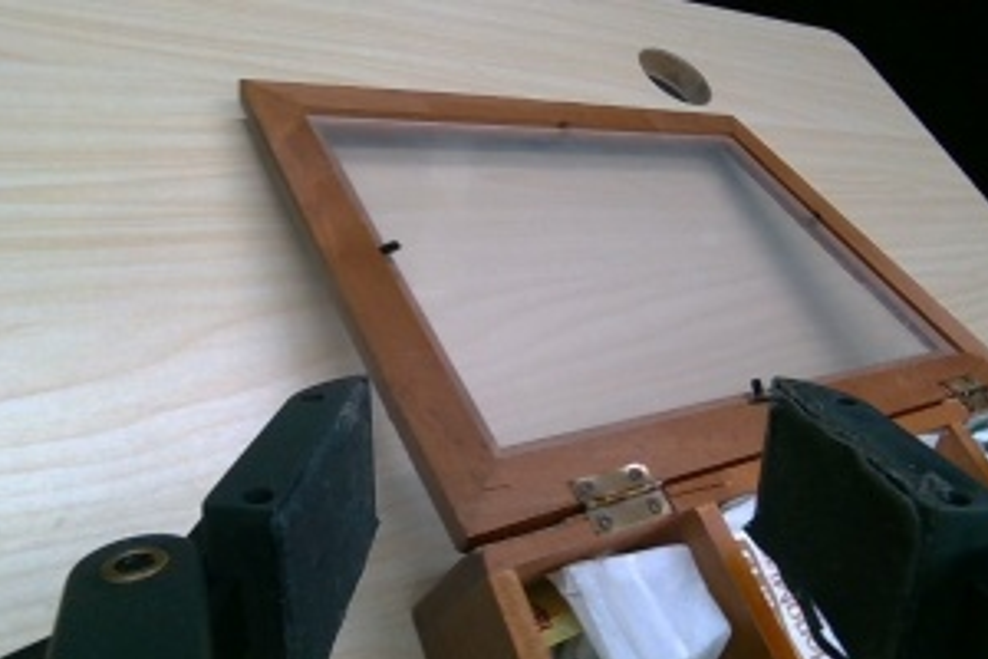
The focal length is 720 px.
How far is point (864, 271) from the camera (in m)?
0.32
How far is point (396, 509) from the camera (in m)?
0.21
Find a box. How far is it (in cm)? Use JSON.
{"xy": [594, 268], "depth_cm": 29.7}
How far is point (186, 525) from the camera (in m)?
0.18
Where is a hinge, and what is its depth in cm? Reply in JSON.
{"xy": [624, 502], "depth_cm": 17.5}
